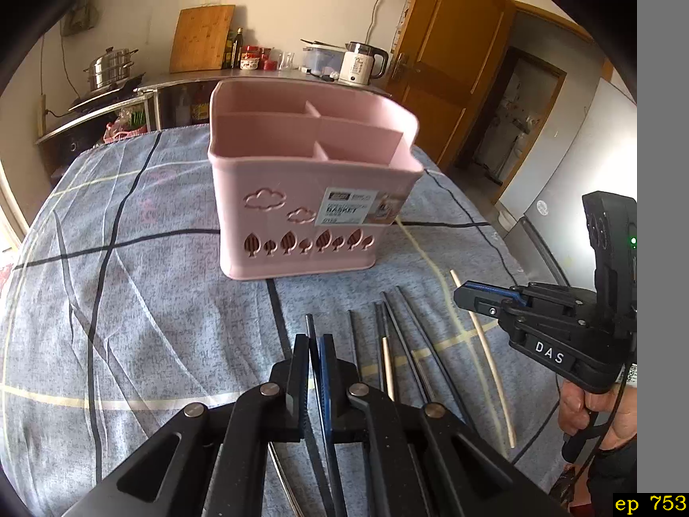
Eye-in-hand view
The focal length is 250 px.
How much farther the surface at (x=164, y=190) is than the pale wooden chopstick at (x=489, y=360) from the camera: 47 millimeters.
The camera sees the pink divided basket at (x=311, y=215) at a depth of 165 millimeters.
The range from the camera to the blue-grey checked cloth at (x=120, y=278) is 168 millimeters.
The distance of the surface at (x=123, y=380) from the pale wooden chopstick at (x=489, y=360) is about 324 millimeters.
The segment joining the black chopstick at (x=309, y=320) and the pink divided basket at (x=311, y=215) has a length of 77 millimeters.
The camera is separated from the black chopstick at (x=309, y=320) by 183 millimeters.
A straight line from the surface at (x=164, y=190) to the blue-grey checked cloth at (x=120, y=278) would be 128 millimeters long.
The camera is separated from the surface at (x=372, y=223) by 189 millimeters.
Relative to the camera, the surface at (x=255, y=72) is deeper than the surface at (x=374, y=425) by 794 millimeters.
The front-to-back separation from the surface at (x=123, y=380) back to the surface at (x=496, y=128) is 2002 millimeters.
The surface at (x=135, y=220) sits 207 millimeters from the camera.
